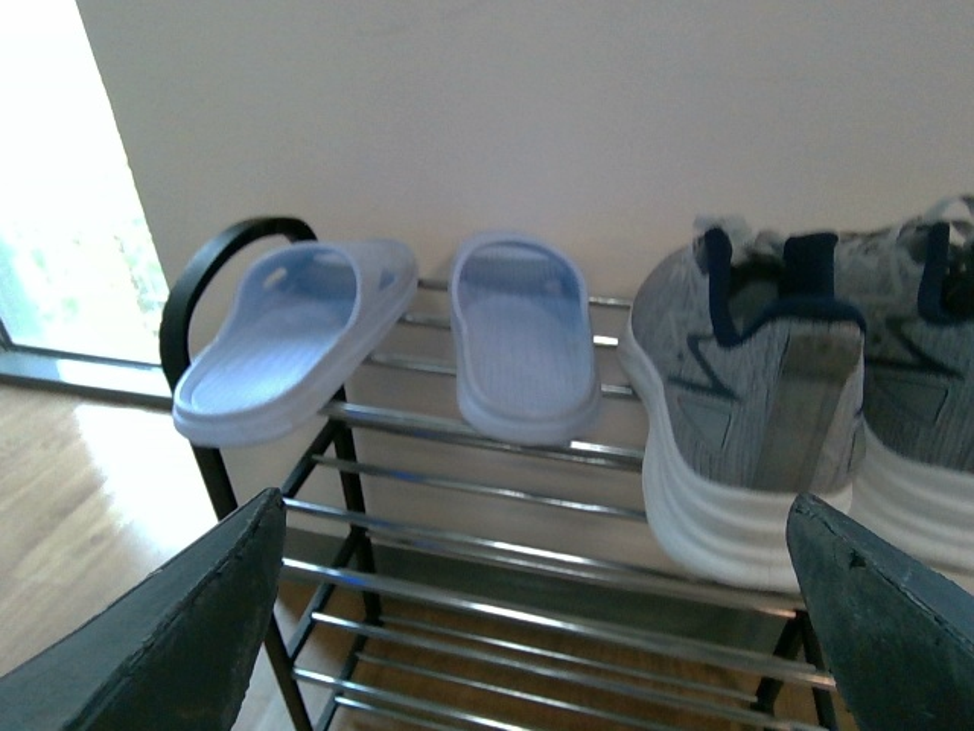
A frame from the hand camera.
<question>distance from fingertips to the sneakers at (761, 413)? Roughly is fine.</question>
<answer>That's about 0.15m.</answer>
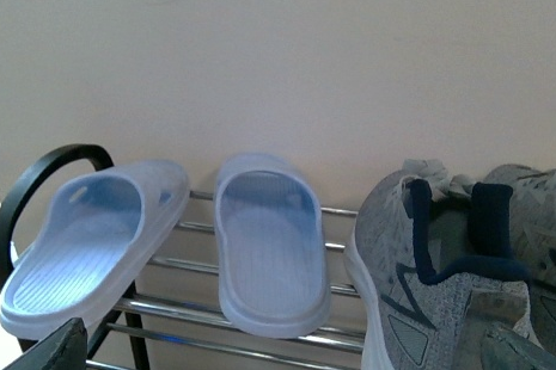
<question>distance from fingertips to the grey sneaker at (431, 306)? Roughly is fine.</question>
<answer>That's about 0.15m.</answer>
